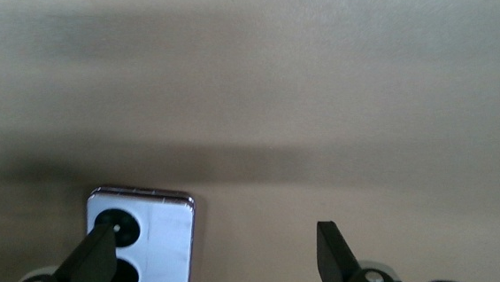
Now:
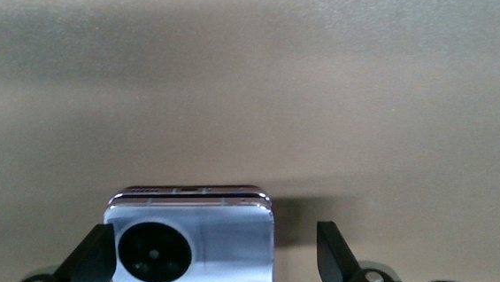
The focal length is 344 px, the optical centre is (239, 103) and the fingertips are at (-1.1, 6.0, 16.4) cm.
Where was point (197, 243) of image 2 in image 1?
[144, 225]
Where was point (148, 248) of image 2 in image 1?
[113, 224]
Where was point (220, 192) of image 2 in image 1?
[163, 194]
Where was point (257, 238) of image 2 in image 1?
[182, 226]
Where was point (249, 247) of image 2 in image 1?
[176, 231]
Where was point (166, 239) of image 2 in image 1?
[126, 220]
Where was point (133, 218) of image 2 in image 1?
[106, 205]
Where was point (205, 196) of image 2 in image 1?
[153, 196]
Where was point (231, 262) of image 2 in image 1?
[164, 239]
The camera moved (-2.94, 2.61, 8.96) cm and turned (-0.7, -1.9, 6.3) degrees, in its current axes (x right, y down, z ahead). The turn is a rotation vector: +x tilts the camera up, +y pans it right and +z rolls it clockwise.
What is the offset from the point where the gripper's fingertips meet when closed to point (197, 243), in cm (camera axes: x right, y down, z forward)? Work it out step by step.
In image 1: (144, 225)
Lens distortion: small
Without the rotation = (144, 225) rotated by (0.7, 1.9, -6.3) degrees = (170, 228)
Parallax in x = 170 - 197 = -27 px
Pixels from centre = 170 - 239 = -69 px
Depth = (focal length * move right - pixels from centre * move ahead) / parallax = (344 * (-2.94) - (-69) * 8.96) / (-27) = (-1011.36 - (-618.24)) / (-27) = -393.12 / (-27) = 14.6 cm
Right of the camera = (x - centre x) * depth / focal length = (197 - 239) * 14.6 / 344 = -1.8 cm
Down from the camera = (y - centre y) * depth / focal length = (243 - 103) * 14.6 / 344 = 5.9 cm
From the fingertips = (right, down, depth) - fingertips = (-1.8, 5.9, 14.6) - (-1.1, 6.0, 16.4) = (-0.7, -0.1, -1.8) cm
Between the fingers? yes
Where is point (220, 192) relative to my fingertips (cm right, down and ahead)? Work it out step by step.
In image 1: (163, 194)
Lens distortion: small
Without the rotation = (163, 194) rotated by (0.7, 1.9, -6.3) degrees = (185, 196)
Parallax in x = 185 - 220 = -35 px
Pixels from centre = 185 - 239 = -54 px
Depth = (focal length * move right - pixels from centre * move ahead) / parallax = (344 * (-2.94) - (-54) * 8.96) / (-35) = (-1011.36 - (-483.84)) / (-35) = -527.52 / (-35) = 15.1 cm
Right of the camera = (x - centre x) * depth / focal length = (220 - 239) * 15.1 / 344 = -0.8 cm
Down from the camera = (y - centre y) * depth / focal length = (192 - 103) * 15.1 / 344 = 3.9 cm
From the fingertips = (right, down, depth) - fingertips = (-0.8, 3.9, 15.1) - (-1.1, 6.0, 16.4) = (0.3, -2.1, -1.3) cm
Between the fingers? no
